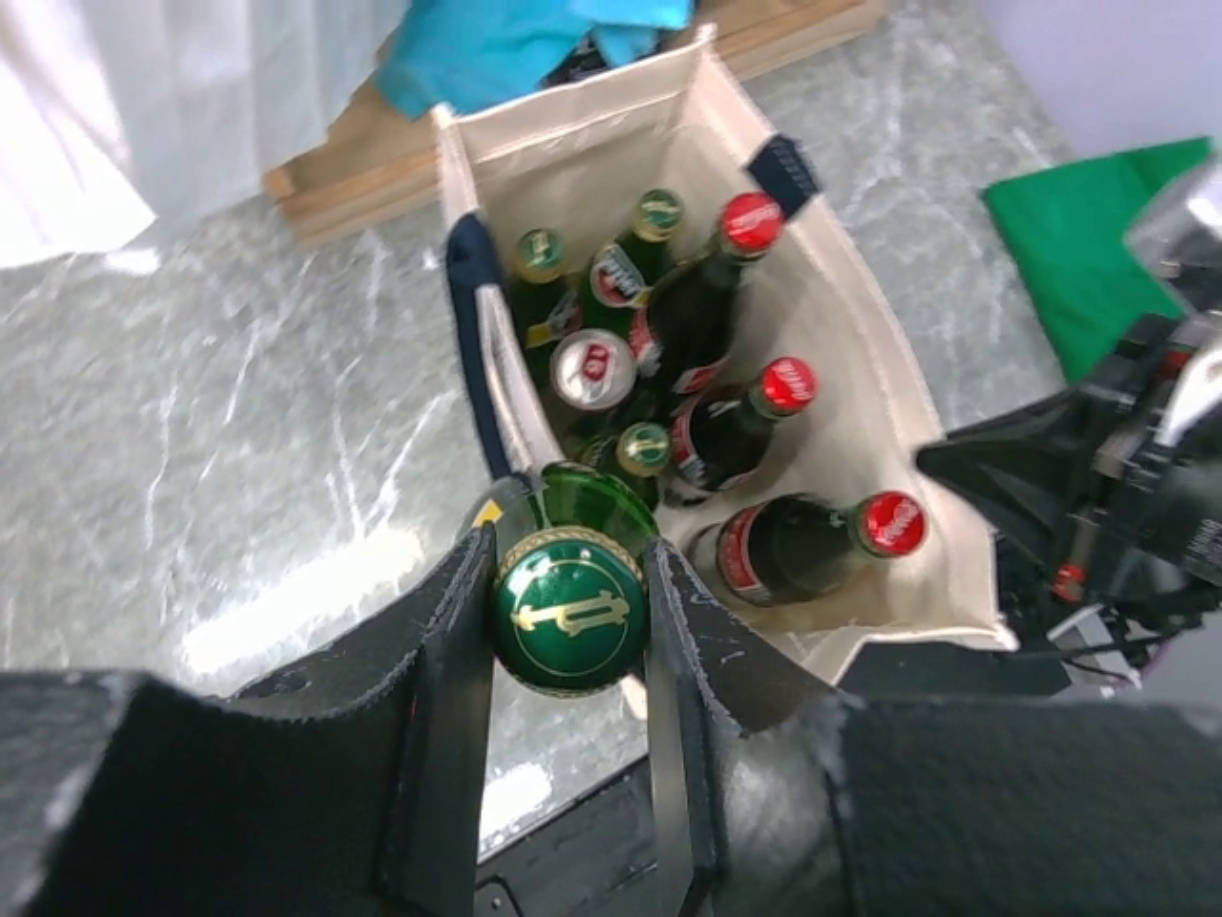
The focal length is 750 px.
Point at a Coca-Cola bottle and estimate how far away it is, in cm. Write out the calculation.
Position in the image: (791, 549)
Edges: (793, 496), (825, 592)
Span in pixels = √((825 − 793)² + (592 − 496)²) = 101 px
Actual span ≈ 5.2 cm
Distance from the camera = focal length × actual span ÷ span in pixels = 750 × 5.2 ÷ 101 = 38.6 cm
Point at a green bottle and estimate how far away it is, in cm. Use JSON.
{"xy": [625, 268], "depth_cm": 48.1}
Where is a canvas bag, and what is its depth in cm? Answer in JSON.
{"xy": [562, 157], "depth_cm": 40.0}
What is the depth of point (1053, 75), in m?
0.732
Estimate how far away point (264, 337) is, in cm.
57.3
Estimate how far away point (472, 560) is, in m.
0.124
